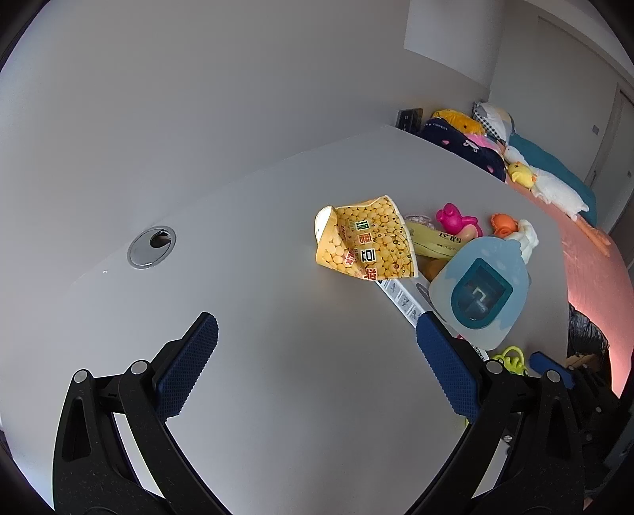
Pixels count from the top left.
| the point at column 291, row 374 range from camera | 158 mm |
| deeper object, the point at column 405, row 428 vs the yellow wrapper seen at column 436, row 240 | the yellow wrapper seen at column 436, row 240 |
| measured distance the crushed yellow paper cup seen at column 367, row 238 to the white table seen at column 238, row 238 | 130 mm |
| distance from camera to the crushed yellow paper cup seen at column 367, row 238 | 205 mm |
